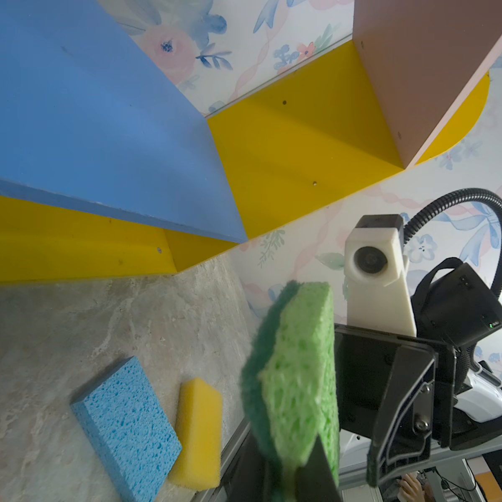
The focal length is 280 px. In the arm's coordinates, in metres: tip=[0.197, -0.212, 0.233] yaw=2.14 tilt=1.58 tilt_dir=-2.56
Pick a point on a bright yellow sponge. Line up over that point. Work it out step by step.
Bright yellow sponge: at (197, 467)
Where the gripper would land: (85, 487)
Gap right in the image ~ 0.205 m
Gap up in the image ~ 0.139 m
Image right, in the arm's axes = (cos(yaw), sin(yaw)) = (cos(2.14), sin(2.14)) = (-0.539, 0.842)
Image up, in the arm's axes = (-sin(yaw), cos(yaw)) = (-0.842, -0.539)
Move = gap right * image right + gap up * image up = 0.205 * (-0.539, 0.842) + 0.139 * (-0.842, -0.539) = (-0.228, 0.098) m
Target = tip + move = (0.197, -0.212) + (-0.228, 0.098) = (-0.031, -0.114) m
Distance to move = sqrt((-0.228)**2 + 0.098**2) = 0.248 m
Lined up to begin with (within 0.02 m)? 0.248 >= 0.02, so no
